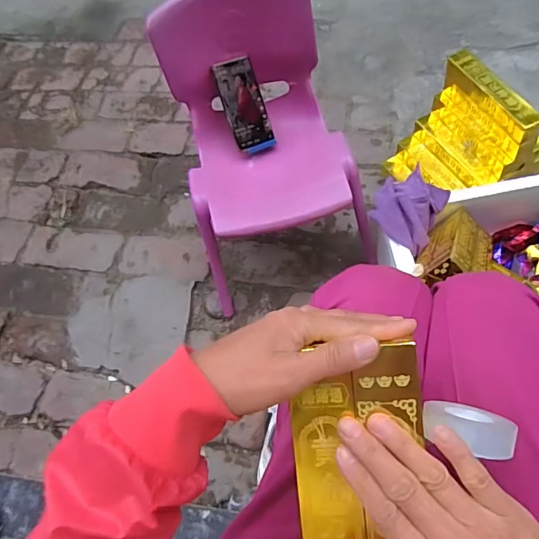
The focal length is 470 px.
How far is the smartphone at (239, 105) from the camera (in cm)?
86.4
